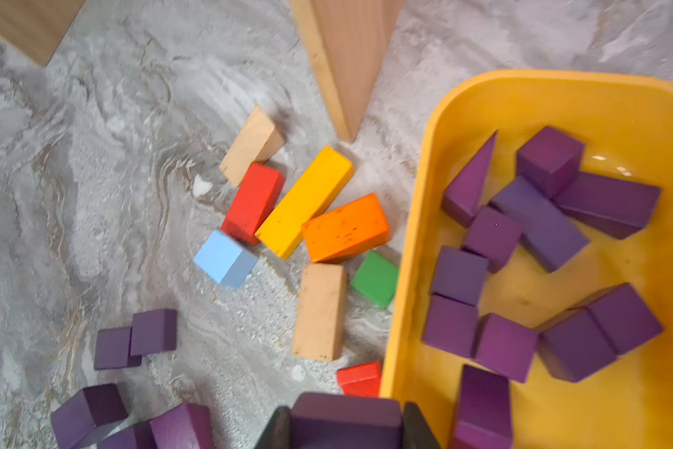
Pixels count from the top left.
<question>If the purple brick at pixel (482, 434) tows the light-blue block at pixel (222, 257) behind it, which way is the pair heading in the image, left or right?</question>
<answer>right</answer>
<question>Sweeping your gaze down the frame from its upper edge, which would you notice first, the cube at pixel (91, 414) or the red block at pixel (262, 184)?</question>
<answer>the red block</answer>
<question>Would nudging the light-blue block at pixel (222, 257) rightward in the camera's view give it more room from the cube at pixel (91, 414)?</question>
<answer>yes</answer>
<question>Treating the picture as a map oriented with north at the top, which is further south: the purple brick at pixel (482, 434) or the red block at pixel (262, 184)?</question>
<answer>the purple brick</answer>
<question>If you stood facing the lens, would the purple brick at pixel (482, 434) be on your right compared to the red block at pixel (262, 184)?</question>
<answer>no</answer>
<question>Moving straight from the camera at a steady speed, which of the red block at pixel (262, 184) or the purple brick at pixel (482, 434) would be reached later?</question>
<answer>the red block</answer>
